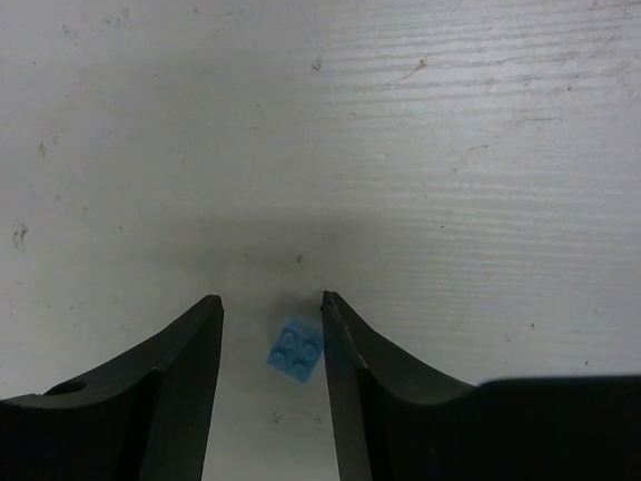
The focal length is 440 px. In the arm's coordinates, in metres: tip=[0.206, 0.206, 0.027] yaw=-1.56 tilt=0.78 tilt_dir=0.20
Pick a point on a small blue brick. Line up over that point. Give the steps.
Small blue brick: pixel (296, 354)
Going straight down, the gripper lands at: (275, 299)
Offset right in the picture ~ 0.009 m
Offset up in the picture ~ -0.017 m
Picture right, in the arm's axes = (cos(yaw), sin(yaw)) = (cos(-1.56), sin(-1.56)) = (0.011, -1.000)
Picture up, in the arm's axes = (-sin(yaw), cos(yaw)) = (1.000, 0.011)
Move = offset right * picture right + offset up * picture up = 0.009 * (0.011, -1.000) + (-0.017) * (1.000, 0.011) = (-0.017, -0.009) m
Target = tip + move = (0.206, 0.206) + (-0.017, -0.009) = (0.189, 0.197) m
Distance to move = sqrt((-0.017)**2 + (-0.009)**2) = 0.019 m
Lined up to begin with (within 0.02 m)? 0.019 < 0.02, so yes
